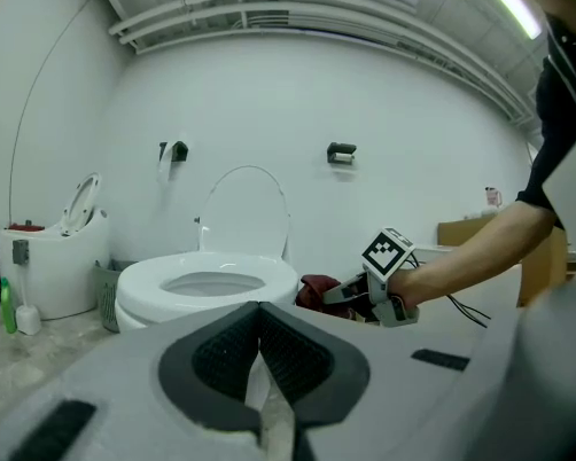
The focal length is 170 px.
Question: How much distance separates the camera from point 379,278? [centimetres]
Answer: Close to 27.3 cm.

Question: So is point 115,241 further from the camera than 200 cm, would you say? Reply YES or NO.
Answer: NO

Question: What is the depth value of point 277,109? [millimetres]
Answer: Approximately 1086 mm.

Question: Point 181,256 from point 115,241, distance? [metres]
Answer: It comes to 1.052 m.

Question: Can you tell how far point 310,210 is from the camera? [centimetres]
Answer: 106.8 cm, roughly.

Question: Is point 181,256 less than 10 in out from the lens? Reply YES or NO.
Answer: NO

